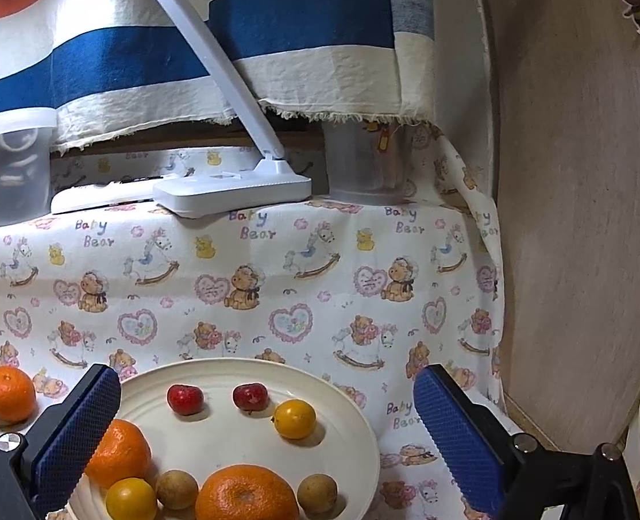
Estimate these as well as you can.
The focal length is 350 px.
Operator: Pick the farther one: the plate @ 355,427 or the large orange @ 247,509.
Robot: The plate is the more distant one.
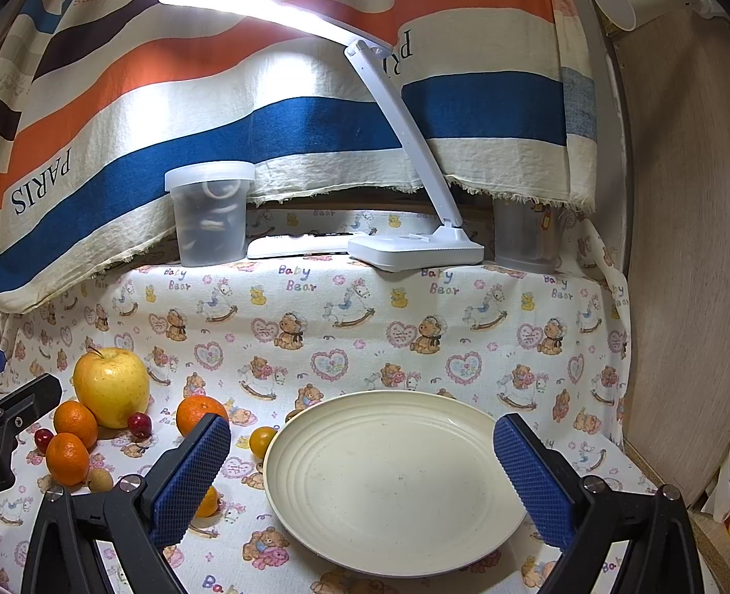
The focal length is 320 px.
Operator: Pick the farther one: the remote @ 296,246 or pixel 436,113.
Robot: The remote @ 296,246 is the more distant one.
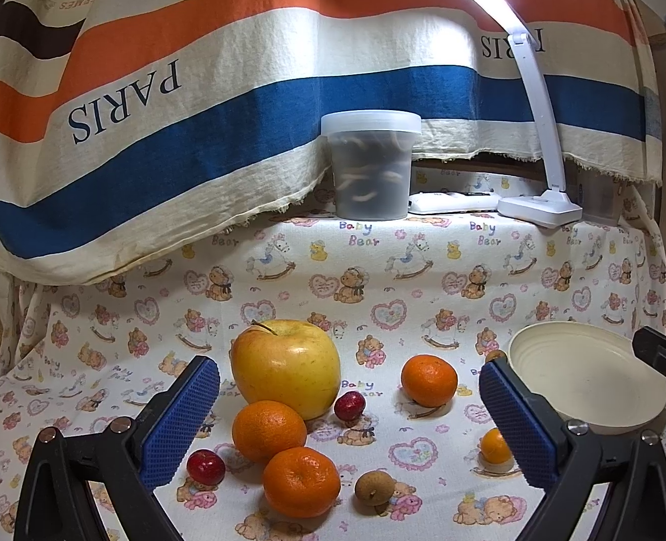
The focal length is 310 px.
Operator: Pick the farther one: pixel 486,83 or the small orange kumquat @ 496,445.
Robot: Pixel 486,83 is the more distant one.
